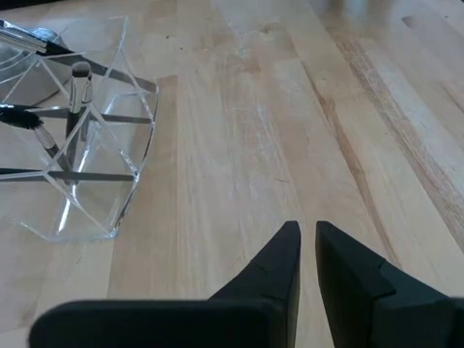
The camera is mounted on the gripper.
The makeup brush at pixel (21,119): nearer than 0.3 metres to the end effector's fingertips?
Yep.
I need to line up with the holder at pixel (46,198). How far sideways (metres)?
Best guess: 0.202 metres to the left.
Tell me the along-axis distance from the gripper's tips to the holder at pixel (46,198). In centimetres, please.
It's 14.3 centimetres.
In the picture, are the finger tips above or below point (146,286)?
In the picture, the finger tips are above point (146,286).
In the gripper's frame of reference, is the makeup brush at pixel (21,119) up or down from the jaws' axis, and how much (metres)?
Move 0.033 metres up.
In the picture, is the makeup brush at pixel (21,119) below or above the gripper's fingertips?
In the picture, the makeup brush at pixel (21,119) is above the gripper's fingertips.
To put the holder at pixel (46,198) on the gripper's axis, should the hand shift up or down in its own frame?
Go down.
